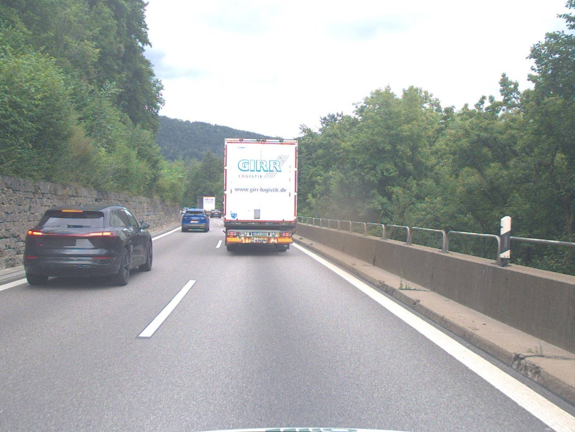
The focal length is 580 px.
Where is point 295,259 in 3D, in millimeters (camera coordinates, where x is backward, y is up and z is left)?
(-19447, -1398, -257)

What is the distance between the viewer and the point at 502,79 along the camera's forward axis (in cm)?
2253

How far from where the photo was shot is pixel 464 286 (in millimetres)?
9505

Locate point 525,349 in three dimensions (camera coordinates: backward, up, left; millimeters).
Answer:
(-6189, -1350, -2526)

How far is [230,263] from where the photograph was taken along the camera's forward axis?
58.9 feet

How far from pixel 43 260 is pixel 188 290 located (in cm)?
280

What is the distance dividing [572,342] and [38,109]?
1580 cm

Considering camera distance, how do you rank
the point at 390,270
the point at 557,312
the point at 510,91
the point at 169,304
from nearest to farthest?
the point at 557,312, the point at 169,304, the point at 390,270, the point at 510,91

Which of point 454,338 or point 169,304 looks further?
point 169,304

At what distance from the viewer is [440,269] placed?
35.2ft

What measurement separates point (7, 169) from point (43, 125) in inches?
112

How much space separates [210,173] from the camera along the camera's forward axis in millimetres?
19413

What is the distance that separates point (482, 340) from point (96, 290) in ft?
21.6

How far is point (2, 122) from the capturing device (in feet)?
46.8

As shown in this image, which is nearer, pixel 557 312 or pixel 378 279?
pixel 557 312

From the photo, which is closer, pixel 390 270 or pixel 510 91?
pixel 390 270

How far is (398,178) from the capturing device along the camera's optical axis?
3988cm

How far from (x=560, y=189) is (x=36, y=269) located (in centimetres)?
1315

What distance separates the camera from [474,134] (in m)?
21.7

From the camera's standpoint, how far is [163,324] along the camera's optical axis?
805 centimetres

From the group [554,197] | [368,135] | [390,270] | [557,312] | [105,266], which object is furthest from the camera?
[368,135]

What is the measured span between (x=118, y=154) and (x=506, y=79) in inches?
729

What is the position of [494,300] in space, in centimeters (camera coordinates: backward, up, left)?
(-830, -114, -294)
